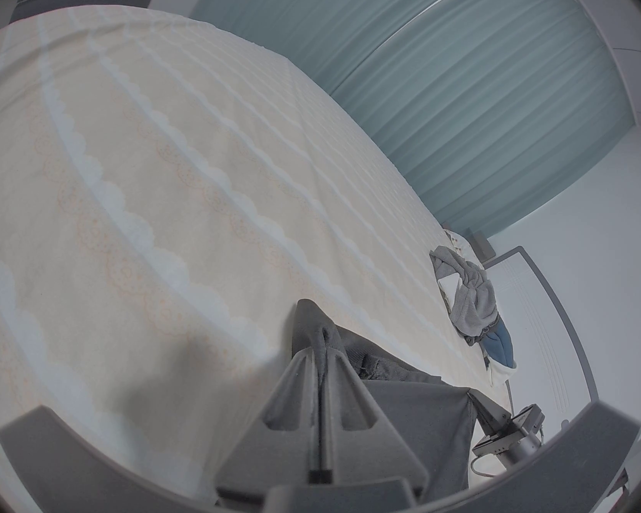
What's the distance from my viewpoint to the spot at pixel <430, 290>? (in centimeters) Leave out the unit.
36.9

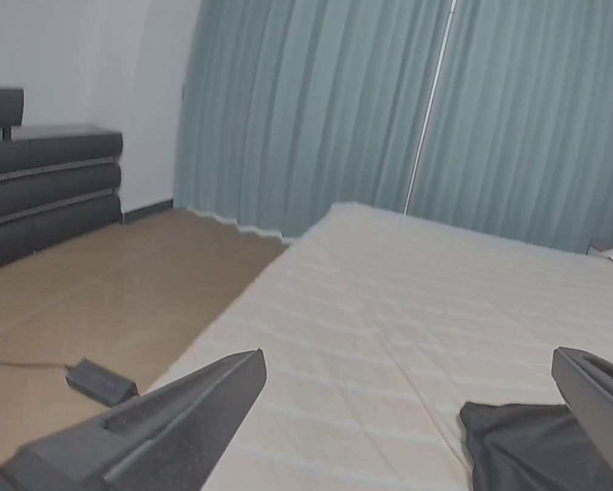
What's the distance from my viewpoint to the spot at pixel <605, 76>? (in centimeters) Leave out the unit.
111.2

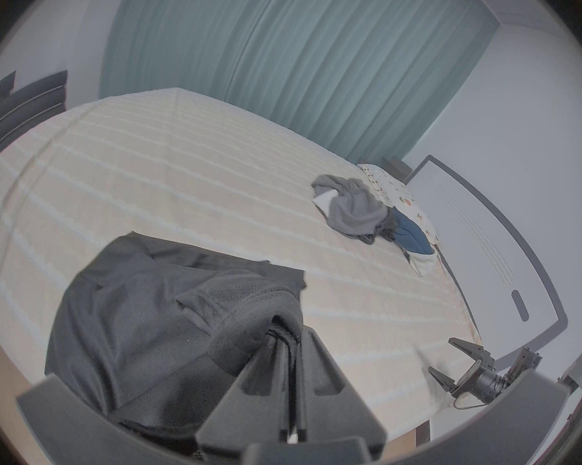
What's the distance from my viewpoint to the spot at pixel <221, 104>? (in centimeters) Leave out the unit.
87.3

